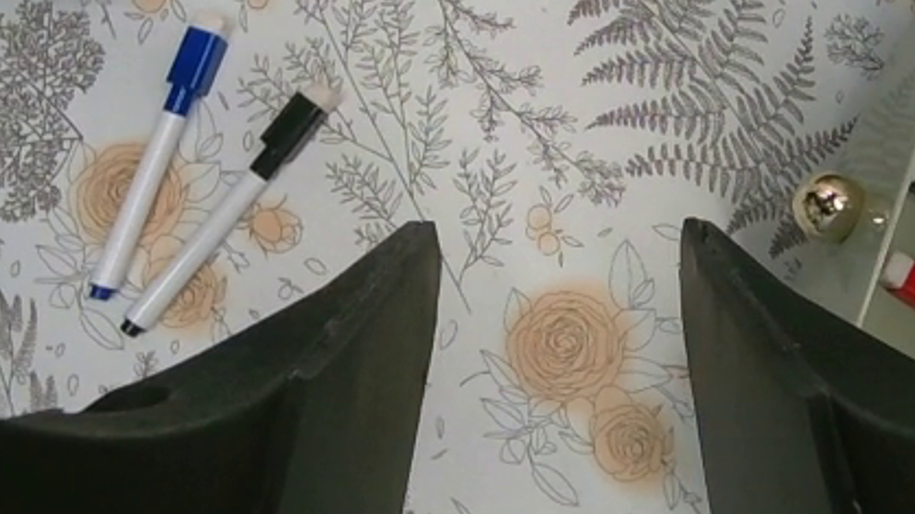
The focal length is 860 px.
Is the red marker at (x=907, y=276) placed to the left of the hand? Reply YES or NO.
NO
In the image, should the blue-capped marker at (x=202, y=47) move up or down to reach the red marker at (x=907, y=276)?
down
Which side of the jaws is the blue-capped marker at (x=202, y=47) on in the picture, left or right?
left
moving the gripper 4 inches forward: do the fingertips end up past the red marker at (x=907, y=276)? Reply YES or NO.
YES
